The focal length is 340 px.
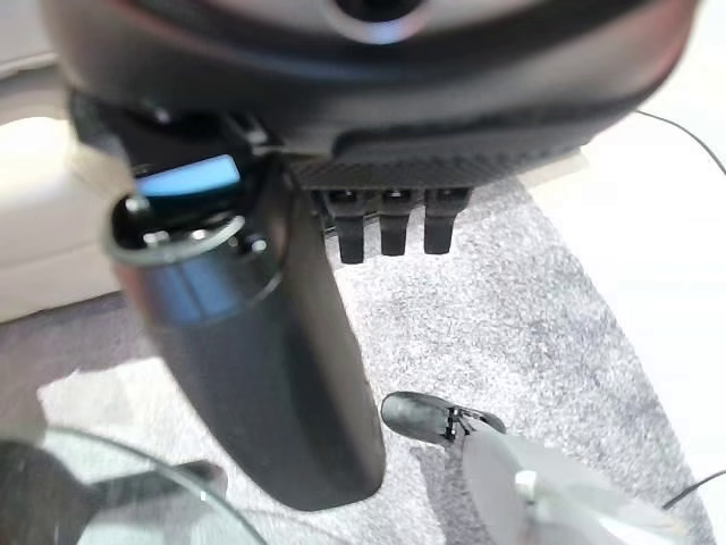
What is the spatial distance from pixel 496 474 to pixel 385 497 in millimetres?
293

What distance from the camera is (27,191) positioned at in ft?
1.334

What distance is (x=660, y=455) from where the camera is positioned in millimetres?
493

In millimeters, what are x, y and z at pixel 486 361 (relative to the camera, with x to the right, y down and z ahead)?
(210, 128, 564)

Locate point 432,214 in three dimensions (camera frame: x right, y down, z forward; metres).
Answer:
(0.027, -0.025, 0.124)

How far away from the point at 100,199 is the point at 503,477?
1.720 ft

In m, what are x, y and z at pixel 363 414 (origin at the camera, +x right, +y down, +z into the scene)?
(0.001, 0.032, 0.084)

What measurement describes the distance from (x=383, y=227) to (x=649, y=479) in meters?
0.609

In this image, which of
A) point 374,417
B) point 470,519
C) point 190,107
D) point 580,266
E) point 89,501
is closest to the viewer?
point 190,107

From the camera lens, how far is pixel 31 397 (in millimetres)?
634

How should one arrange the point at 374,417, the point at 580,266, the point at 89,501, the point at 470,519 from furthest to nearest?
the point at 580,266, the point at 470,519, the point at 89,501, the point at 374,417

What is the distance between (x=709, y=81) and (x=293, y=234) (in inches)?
42.59

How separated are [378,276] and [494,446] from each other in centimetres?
36.7

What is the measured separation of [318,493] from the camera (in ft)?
0.267

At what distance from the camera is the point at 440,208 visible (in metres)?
0.118

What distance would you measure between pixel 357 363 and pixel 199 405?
0.115 feet

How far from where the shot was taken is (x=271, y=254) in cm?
5.6

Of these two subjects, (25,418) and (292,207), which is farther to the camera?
(25,418)

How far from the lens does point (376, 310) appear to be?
24.12 inches

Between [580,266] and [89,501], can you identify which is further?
[580,266]

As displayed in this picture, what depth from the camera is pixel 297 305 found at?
6.2 centimetres

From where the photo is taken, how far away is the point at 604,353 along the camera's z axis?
1.788ft

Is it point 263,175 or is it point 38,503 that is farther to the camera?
point 38,503
